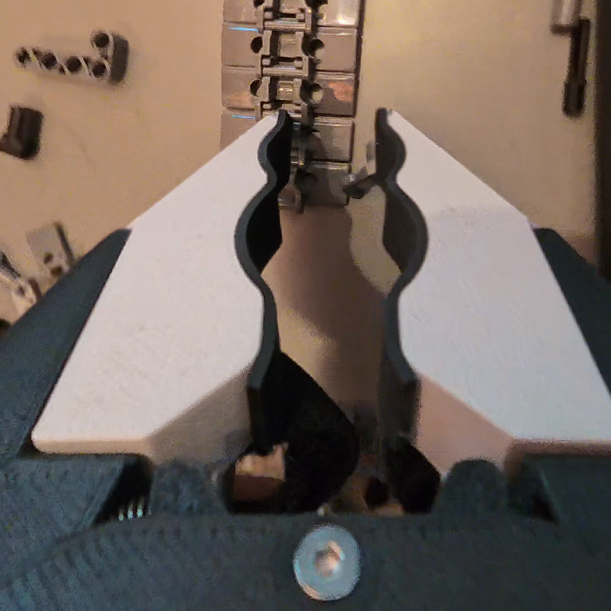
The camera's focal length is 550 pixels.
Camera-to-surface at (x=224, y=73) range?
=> roughly 148 millimeters
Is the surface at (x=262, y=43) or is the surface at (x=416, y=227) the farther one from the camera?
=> the surface at (x=262, y=43)
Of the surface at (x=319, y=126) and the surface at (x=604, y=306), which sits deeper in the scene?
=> the surface at (x=319, y=126)
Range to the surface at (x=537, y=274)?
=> roughly 84 millimeters
